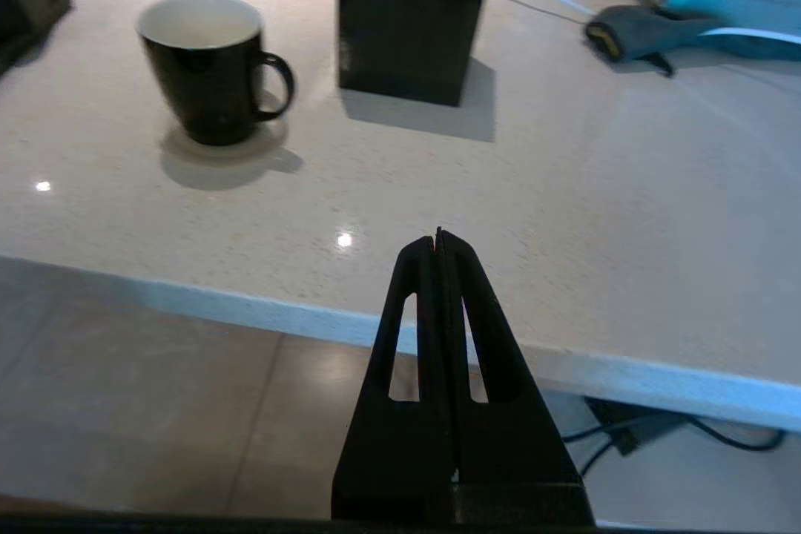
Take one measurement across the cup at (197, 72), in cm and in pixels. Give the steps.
Actual size: about 9.1 cm
Opposite edges: (162, 92), (263, 36)
Size in pixels = sqrt((263 - 162)^2 + (92 - 36)^2) = 115 px
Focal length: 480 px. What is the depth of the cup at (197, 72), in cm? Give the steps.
Distance from the camera = focal length * actual size / size in pixels = 480 * 9.1 / 115 = 38.0 cm
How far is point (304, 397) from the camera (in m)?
1.206
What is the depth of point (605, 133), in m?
0.455
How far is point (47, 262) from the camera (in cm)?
32.0
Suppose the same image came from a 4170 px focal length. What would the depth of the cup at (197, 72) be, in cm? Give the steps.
Distance from the camera = focal length * actual size / size in pixels = 4170 * 9.1 / 115 = 330.0 cm
